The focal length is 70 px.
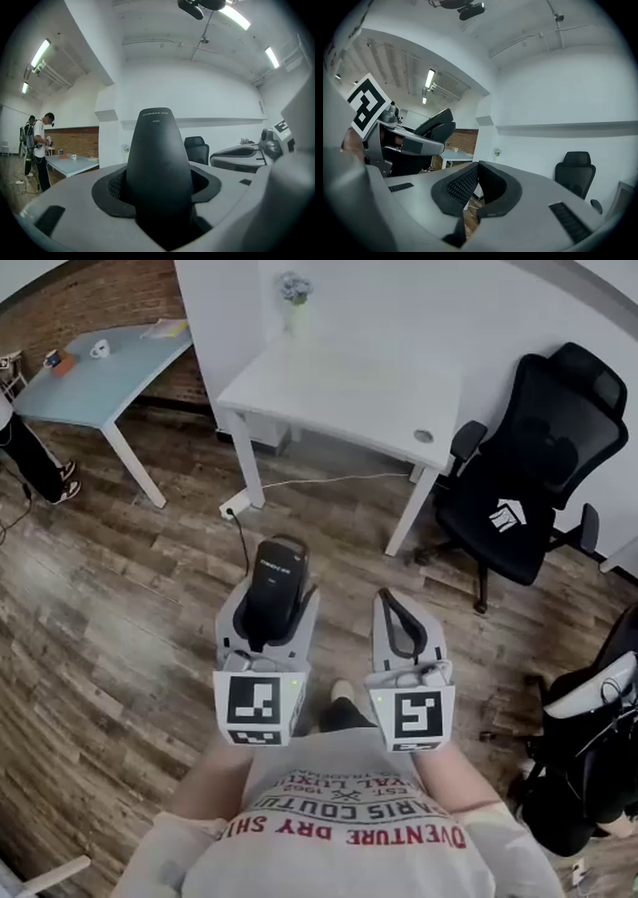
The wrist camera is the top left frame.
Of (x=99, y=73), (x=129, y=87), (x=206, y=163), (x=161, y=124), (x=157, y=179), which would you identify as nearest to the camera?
(x=157, y=179)

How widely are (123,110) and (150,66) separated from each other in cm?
120.7

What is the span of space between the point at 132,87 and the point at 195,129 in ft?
4.872

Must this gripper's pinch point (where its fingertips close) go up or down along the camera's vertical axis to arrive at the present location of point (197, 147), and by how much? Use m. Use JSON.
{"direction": "down", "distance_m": 0.331}

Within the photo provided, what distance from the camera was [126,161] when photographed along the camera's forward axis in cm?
111.9

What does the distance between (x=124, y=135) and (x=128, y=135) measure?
76 millimetres

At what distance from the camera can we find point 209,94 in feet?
4.413

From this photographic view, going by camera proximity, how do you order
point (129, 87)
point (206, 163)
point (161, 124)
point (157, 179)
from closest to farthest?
point (157, 179) < point (161, 124) < point (206, 163) < point (129, 87)

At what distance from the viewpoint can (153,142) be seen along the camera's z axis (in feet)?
0.281

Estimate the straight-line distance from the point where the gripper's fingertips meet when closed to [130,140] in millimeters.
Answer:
1291

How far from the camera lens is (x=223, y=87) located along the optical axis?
4.683 feet

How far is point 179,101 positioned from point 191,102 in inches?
9.57

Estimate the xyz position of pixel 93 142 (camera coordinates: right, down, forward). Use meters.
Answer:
(-1.323, 0.351, 1.225)

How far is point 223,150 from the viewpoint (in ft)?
0.427

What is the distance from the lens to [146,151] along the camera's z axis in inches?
3.23

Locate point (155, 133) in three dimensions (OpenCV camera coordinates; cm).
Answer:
(-0.4, 1.0, 9.2)

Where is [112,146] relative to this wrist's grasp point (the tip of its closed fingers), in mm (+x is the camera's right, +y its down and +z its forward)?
(-752, 278, 953)

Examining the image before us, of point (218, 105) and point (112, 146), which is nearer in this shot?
point (112, 146)

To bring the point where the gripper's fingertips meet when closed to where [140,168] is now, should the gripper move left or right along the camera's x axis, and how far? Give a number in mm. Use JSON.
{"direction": "left", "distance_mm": 26}

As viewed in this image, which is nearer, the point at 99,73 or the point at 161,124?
the point at 161,124

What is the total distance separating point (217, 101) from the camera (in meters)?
1.330

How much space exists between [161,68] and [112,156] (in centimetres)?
200.9

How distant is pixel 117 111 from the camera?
109.1 centimetres

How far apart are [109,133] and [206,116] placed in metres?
1.752

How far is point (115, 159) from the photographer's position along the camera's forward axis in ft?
3.350

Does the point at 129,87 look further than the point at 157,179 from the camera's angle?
Yes

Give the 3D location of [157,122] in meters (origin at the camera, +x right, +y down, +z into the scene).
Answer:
(-0.001, -0.004, 0.100)
